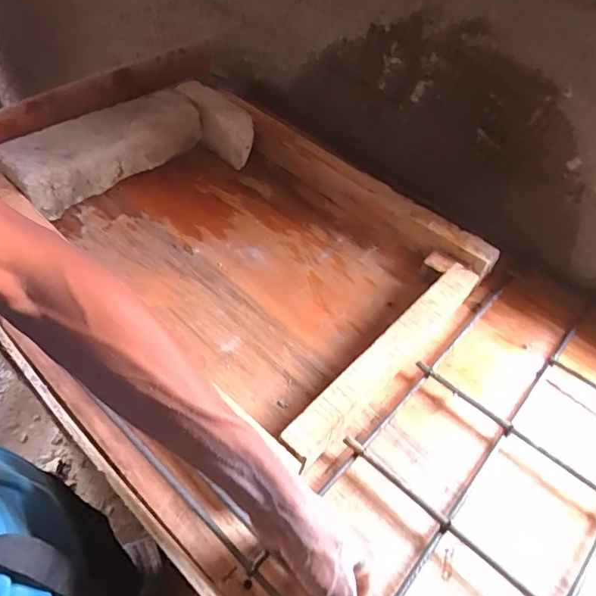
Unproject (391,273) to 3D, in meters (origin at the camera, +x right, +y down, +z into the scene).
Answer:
(0.131, -0.035, 0.656)

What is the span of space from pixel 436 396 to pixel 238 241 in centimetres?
34.0

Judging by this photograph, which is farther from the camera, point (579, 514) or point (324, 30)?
point (324, 30)

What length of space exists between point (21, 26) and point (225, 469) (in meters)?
1.65

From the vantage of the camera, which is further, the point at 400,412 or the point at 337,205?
the point at 337,205

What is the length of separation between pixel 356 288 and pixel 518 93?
32.5 centimetres

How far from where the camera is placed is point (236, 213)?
0.70m

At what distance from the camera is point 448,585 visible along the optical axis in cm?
42.7

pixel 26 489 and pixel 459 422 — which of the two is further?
pixel 459 422

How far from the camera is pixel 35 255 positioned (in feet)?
0.93

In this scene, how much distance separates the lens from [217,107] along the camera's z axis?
0.77m

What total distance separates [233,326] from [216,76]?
24.68 inches

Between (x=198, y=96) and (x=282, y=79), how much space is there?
18.8 cm

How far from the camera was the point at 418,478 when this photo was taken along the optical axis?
480 millimetres

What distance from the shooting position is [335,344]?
1.870ft

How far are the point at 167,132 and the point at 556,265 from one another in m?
0.62

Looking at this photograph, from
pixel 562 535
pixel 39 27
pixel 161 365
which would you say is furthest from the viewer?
pixel 39 27

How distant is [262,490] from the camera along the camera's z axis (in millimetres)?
328

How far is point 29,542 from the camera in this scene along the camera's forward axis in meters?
0.35

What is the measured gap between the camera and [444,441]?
509mm

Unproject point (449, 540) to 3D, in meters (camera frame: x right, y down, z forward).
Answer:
(0.143, 0.230, 0.445)

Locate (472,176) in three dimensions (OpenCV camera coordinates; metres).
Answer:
(0.261, -0.182, 0.696)

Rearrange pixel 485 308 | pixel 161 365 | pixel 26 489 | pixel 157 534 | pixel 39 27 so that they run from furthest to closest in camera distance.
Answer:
pixel 39 27, pixel 485 308, pixel 26 489, pixel 157 534, pixel 161 365
